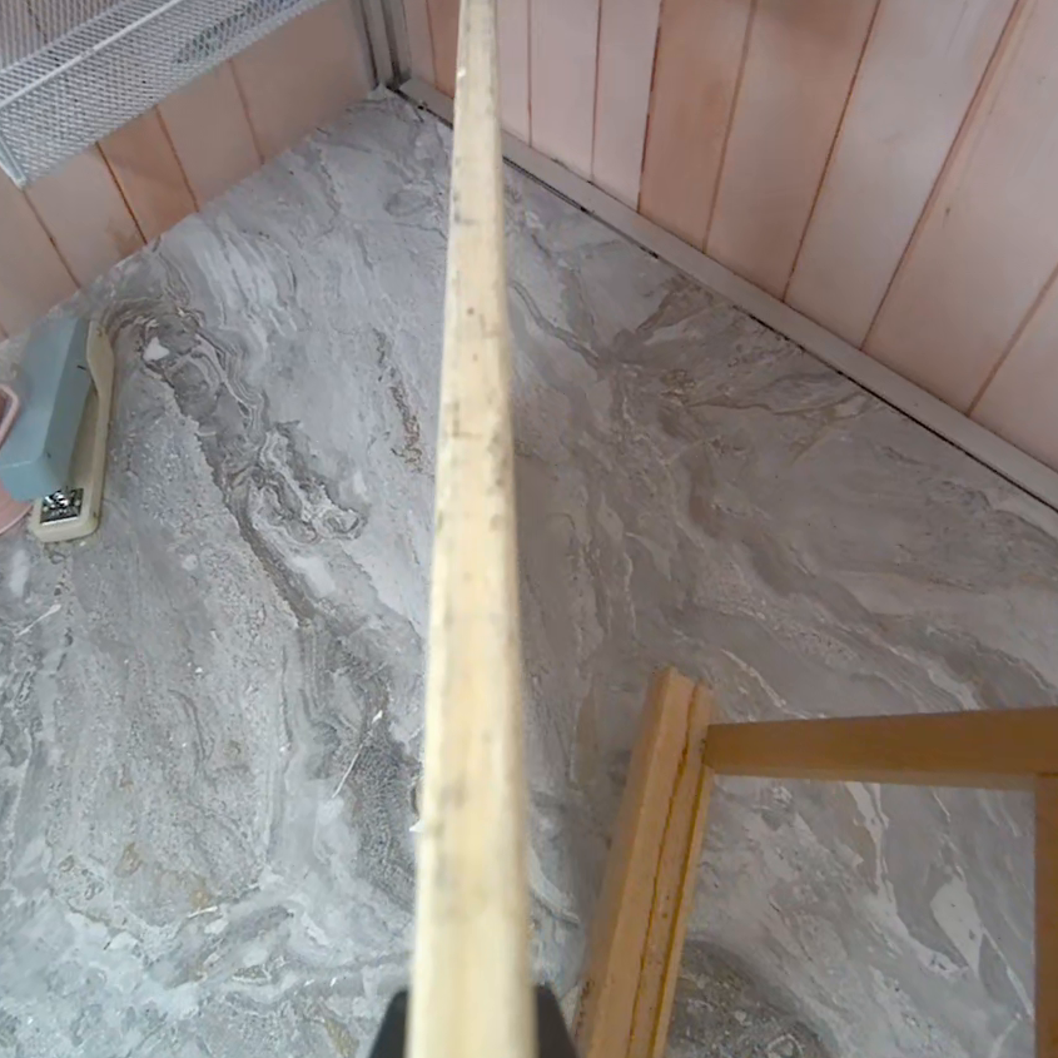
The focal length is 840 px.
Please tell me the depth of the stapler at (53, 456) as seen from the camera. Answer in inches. roughly 20.2 in
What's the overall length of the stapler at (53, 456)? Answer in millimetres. roughly 142 mm
